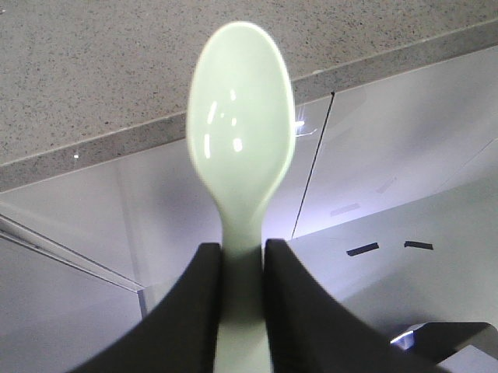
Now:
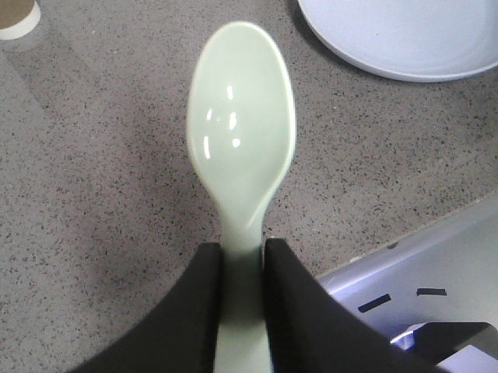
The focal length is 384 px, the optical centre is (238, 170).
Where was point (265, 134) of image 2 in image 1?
moved
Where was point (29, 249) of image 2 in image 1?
[65, 46]
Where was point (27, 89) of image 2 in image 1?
out of view
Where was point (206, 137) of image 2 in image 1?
moved
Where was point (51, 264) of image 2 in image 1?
[81, 56]
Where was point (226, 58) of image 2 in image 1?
moved
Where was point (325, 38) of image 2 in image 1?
out of view
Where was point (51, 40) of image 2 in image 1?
out of view
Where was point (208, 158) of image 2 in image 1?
moved
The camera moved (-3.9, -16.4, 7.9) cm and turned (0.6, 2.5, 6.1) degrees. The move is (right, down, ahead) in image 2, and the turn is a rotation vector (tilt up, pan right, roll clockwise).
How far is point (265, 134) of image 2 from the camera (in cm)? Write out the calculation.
Match in image 1: it moved, so can't triangulate
Estimated depth: about 12.3 cm
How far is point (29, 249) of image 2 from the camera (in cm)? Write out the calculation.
Match in image 1: (65, 46)
Lens distortion: small
Without the rotation = (65, 46) rotated by (-0.6, -2.5, -6.1) degrees = (33, 68)
Disparity in y = 68 - 249 = -181 px
Pixels from centre = 68 - 170 = -102 px
Depth = (focal length * move down - pixels from centre * move ahead) / disparity = (384 * (-16.4) - (-102) * 7.9) / (-181) = (-6297.6 - (-805.8)) / (-181) = -5491.8 / (-181) = 30.3 cm
